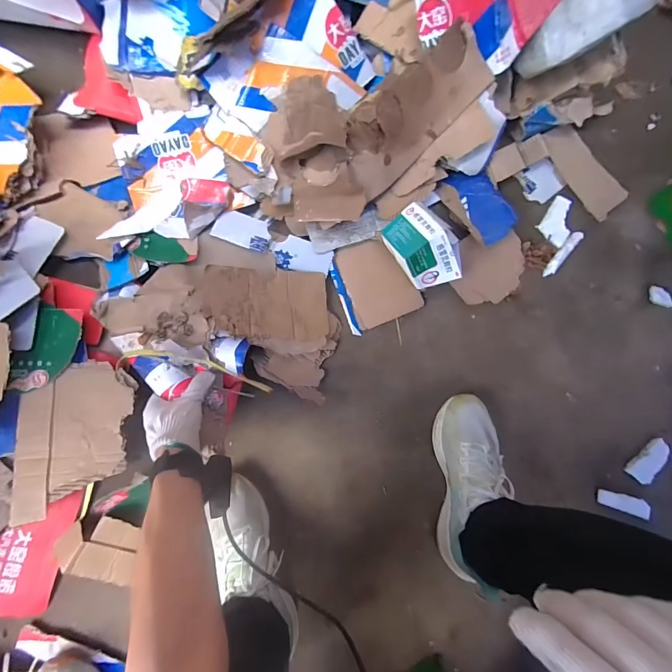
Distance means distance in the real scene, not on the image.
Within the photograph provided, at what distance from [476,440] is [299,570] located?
36.8 centimetres

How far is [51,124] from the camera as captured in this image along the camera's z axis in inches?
23.56

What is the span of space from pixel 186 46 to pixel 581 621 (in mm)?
850

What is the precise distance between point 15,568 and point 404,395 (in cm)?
67.3

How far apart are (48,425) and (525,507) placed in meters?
0.71

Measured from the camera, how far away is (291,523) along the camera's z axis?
59.7 cm

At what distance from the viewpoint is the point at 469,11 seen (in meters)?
0.58

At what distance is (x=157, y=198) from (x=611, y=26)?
2.617 ft

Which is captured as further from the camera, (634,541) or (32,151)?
(32,151)

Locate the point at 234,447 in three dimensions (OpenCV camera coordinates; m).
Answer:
(-0.176, 0.194, 0.604)

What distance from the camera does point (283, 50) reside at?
56.7 centimetres

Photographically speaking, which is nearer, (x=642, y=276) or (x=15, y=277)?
(x=15, y=277)

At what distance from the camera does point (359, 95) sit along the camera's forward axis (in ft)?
1.97

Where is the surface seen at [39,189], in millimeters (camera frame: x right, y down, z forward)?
(-489, -242, 576)

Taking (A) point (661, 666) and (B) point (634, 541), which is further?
(B) point (634, 541)

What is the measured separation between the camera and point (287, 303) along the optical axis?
0.60 m

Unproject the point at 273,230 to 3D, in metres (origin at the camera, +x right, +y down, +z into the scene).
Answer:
(-0.114, -0.192, 0.634)

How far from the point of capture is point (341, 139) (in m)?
0.54

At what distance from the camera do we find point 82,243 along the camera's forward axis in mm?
594

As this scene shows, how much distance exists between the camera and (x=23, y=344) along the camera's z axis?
1.761 ft

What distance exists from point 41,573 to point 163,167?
0.68 meters

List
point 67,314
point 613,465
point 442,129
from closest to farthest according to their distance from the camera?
point 67,314, point 442,129, point 613,465

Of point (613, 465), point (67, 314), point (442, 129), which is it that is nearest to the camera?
point (67, 314)
